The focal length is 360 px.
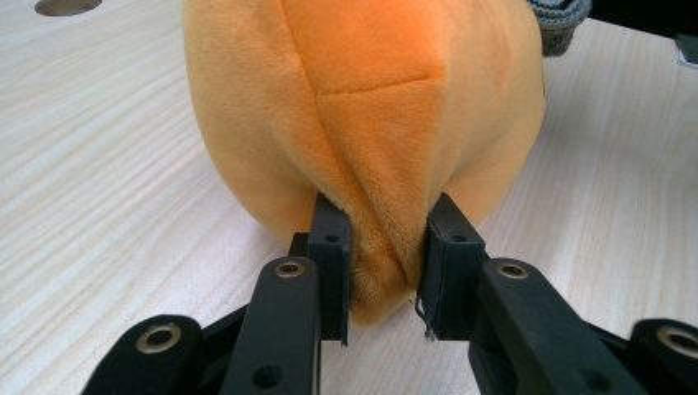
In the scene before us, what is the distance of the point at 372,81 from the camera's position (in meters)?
0.069

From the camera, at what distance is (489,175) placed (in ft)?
0.345

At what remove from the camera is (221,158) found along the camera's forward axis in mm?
96

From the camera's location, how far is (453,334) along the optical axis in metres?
0.080

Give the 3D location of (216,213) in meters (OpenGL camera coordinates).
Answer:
(-0.062, -0.007, -0.168)

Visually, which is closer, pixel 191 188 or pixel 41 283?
pixel 41 283

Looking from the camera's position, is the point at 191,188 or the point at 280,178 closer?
the point at 280,178

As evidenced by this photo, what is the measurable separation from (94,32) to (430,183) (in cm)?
31.1

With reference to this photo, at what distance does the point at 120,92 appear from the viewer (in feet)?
0.733

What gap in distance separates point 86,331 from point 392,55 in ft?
0.479

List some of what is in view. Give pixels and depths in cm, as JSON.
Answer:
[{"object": "orange plush", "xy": [362, 124], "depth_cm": 7.2}]

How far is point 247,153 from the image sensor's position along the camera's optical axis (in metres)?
0.090

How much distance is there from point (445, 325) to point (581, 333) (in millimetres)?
31

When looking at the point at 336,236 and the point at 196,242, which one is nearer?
the point at 336,236

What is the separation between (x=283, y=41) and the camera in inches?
2.78

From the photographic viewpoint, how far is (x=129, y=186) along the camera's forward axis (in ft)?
0.576

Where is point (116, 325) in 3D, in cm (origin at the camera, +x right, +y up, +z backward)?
(-8.8, -4.8, -13.4)

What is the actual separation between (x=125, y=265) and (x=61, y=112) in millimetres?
125
